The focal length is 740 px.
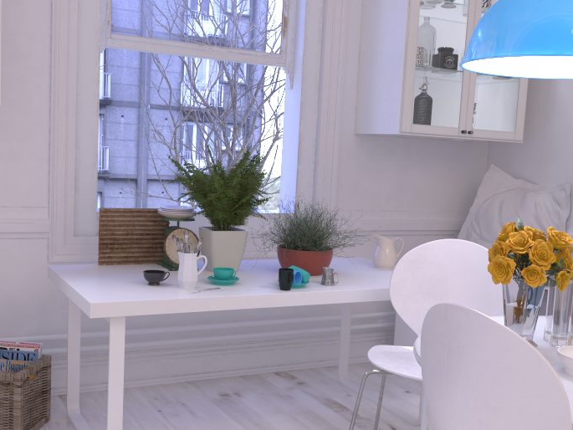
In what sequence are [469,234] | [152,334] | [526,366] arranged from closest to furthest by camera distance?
[526,366] < [152,334] < [469,234]

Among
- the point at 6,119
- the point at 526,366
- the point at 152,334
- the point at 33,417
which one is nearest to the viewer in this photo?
the point at 526,366

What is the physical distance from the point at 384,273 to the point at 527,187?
4.21 ft

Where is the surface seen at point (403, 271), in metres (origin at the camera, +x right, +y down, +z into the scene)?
(0.43, 0.21, 2.70)

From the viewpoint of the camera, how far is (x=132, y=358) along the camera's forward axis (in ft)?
11.4

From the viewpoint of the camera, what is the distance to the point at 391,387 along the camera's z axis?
361 cm

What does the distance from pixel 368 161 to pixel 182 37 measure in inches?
45.9

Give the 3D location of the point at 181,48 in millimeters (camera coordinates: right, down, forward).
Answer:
(-500, -798, 3585)

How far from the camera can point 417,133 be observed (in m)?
3.65

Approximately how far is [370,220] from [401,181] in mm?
296

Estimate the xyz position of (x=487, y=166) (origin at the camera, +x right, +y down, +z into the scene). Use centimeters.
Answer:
(119, -29, 438)

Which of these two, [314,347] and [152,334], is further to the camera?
[314,347]

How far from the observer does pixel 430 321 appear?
1.61 m

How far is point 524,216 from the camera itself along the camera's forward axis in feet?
12.9

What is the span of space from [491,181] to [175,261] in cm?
198

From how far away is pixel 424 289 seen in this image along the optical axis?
271 cm

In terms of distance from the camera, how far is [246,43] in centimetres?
376

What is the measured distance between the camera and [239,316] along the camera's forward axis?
3.73 meters

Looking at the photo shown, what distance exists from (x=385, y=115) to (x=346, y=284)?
1.11 m

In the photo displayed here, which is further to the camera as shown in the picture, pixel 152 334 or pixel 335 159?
pixel 335 159

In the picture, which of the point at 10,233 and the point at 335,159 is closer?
the point at 10,233

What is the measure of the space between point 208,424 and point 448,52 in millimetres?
2105

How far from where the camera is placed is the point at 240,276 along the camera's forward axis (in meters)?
2.97
